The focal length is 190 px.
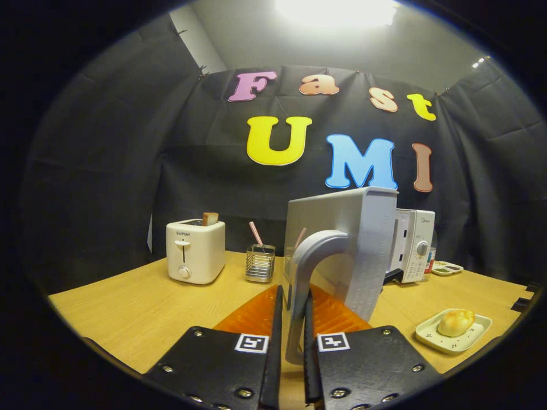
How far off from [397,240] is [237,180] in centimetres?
68.6

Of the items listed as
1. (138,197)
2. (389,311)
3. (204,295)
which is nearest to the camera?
(389,311)

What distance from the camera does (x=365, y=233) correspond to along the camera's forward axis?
0.106m

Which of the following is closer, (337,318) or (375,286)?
(337,318)

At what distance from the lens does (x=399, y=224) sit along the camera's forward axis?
0.409 metres

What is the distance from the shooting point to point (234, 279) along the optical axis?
17.81 inches

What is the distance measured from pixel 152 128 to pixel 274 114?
2.015ft

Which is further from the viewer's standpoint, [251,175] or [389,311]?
[251,175]

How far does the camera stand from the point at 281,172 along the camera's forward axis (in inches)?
31.77

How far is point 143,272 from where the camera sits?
0.393 meters

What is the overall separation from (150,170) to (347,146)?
36.86 inches

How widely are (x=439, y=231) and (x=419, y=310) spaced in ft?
2.399

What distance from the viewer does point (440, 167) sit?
695mm

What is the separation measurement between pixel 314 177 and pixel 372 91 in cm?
76.7

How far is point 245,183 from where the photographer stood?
0.824m

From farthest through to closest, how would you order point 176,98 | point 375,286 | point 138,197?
point 176,98 → point 138,197 → point 375,286

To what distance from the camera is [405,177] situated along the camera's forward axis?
2.378 ft

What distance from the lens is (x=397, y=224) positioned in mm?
411

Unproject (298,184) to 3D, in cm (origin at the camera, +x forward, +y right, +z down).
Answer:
(79.7, 10.6, -10.4)

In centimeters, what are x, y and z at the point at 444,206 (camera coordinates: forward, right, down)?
(68.4, 90.5, -0.4)

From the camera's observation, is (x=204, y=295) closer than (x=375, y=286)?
No

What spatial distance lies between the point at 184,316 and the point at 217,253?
0.797 ft

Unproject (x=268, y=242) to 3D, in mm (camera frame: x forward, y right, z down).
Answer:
(796, -23, 185)
